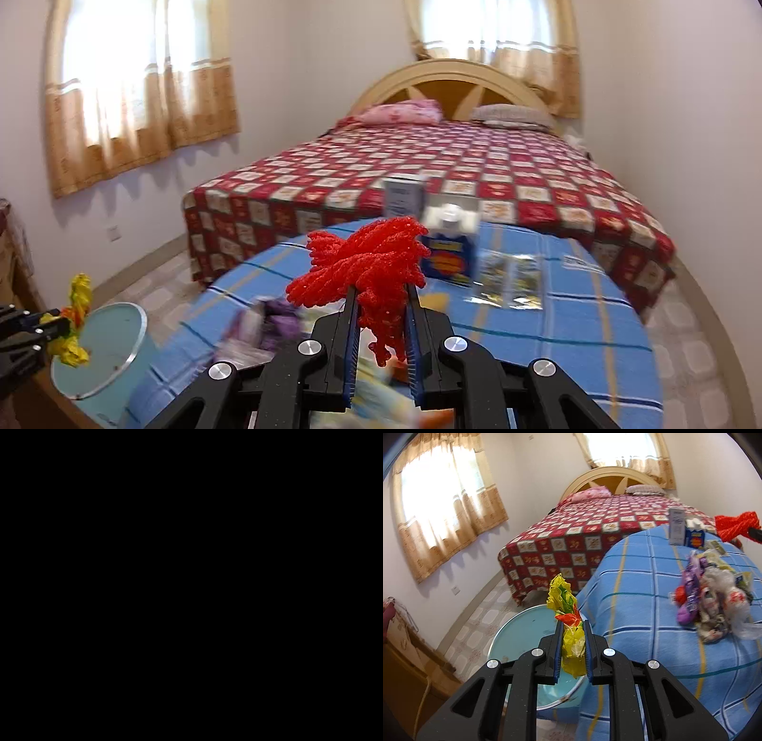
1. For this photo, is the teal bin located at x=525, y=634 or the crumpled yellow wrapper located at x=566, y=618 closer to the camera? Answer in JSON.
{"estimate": "crumpled yellow wrapper"}
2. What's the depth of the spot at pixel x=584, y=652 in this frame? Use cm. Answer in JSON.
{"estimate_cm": 9.3}
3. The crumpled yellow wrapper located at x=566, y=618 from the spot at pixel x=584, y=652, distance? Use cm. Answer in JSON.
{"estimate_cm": 3.8}
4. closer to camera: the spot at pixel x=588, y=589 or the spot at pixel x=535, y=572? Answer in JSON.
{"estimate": "spot at pixel x=588, y=589"}
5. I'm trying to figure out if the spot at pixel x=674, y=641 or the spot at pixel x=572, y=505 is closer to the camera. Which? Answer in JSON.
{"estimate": "spot at pixel x=674, y=641"}
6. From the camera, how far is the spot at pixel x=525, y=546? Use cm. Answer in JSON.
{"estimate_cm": 87.1}
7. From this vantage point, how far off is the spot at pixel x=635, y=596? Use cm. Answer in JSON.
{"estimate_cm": 25.3}
